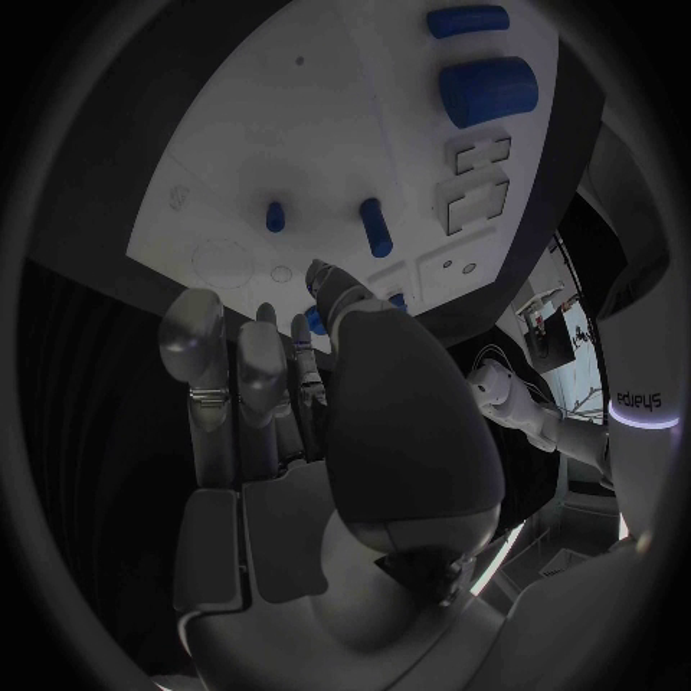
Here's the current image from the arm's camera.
Of point (445, 186) and point (389, 282), nearest the camera position is point (445, 186).
For point (387, 173) versus point (212, 254), closer to the camera is point (387, 173).
The photo places point (379, 203) at a depth of 13.2 centimeters.
Looking at point (351, 177) and point (239, 304), the camera sits closer to point (351, 177).
Straight-line distance, point (239, 304) to point (389, 282): 18.9 centimeters.
The straight-line distance between point (379, 203) and point (351, 177) is 2.9 centimeters.
